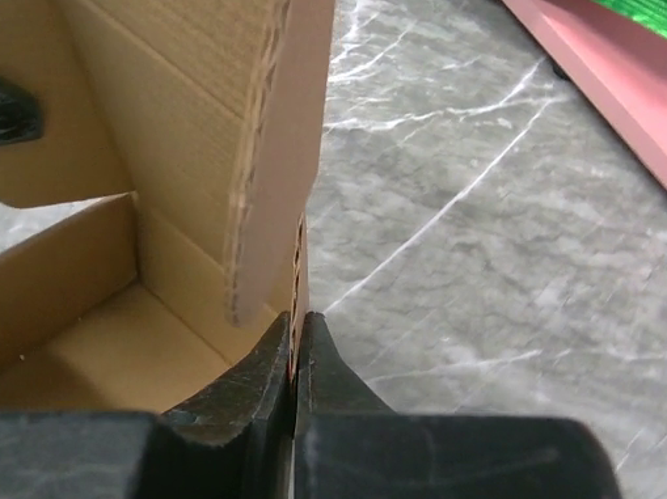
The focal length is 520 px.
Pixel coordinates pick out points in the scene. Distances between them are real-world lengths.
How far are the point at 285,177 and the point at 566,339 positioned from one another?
19.9 cm

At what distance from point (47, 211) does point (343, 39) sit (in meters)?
0.203

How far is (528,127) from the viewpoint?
0.996ft

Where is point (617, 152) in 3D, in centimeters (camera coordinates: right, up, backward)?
(16.2, 5.5, -29.9)

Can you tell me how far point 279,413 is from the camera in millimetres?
83

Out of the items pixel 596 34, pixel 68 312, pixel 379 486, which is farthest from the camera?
pixel 596 34

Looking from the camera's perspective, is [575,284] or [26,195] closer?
[26,195]

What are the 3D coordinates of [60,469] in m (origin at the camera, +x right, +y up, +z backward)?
(-0.017, -0.014, -0.031)

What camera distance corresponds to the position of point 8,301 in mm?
202

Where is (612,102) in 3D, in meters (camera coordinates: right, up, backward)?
(0.150, 0.079, -0.282)

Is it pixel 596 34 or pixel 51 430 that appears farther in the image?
pixel 596 34

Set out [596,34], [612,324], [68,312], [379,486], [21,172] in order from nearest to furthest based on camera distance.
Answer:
[379,486]
[21,172]
[68,312]
[612,324]
[596,34]

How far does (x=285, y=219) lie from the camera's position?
0.411ft

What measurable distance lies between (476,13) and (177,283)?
259 mm

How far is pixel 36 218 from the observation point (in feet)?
0.901

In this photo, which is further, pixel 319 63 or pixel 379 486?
pixel 319 63

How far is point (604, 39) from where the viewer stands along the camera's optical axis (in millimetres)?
292

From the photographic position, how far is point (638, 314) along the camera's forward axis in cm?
26.1

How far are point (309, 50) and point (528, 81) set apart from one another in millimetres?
264

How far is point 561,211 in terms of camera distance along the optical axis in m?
0.283

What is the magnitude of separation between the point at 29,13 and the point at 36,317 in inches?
5.14

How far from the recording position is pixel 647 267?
27.1cm

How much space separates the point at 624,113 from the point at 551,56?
0.227ft
